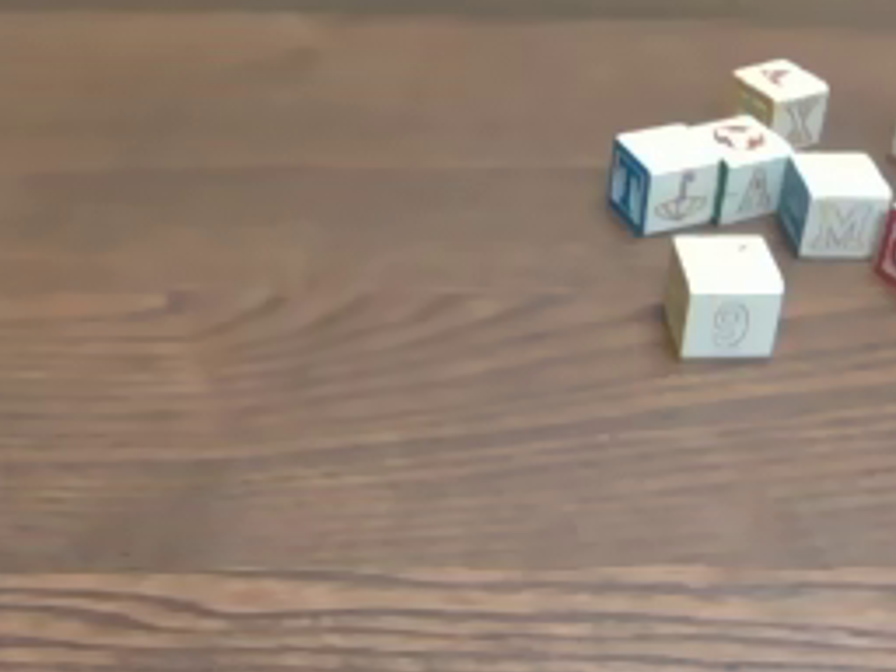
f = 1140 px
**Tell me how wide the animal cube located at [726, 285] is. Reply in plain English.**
About 3.6 centimetres.

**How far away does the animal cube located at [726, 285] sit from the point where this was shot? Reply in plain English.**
Estimated at 36.0 centimetres.

